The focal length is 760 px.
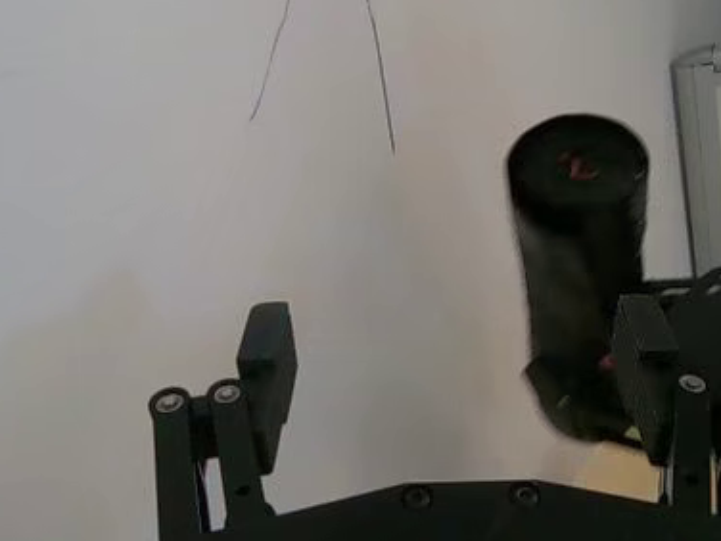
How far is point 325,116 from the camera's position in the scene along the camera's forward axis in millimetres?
272

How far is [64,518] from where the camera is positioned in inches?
8.18

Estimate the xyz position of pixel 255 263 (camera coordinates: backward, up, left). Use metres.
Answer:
(-0.254, 0.002, 0.034)

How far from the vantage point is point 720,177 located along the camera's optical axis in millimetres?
558

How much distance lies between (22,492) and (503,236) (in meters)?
0.247

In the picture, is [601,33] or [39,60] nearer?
[39,60]

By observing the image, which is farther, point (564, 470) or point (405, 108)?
point (564, 470)

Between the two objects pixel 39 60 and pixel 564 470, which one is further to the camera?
pixel 564 470

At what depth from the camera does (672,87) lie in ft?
1.828

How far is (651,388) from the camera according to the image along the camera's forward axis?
0.151 meters

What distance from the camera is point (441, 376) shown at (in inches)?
13.55

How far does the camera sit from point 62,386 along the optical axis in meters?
0.204

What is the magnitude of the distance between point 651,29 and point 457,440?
13.47 inches

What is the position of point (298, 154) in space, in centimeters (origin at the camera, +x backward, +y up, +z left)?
(-26.3, 4.0, 2.1)

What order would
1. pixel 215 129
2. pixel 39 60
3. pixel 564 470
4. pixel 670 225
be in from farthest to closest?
pixel 670 225 > pixel 564 470 > pixel 215 129 > pixel 39 60

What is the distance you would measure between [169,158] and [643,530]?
0.165 m

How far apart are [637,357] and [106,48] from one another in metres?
0.156

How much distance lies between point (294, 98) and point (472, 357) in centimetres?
16.3

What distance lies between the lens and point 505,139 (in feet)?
1.218

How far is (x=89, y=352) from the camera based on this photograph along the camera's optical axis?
0.210 metres

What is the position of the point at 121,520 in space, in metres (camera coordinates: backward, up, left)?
(-0.222, -0.071, 0.067)

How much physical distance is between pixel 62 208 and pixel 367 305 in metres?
0.132

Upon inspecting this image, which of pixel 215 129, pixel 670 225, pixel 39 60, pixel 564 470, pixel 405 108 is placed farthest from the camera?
pixel 670 225
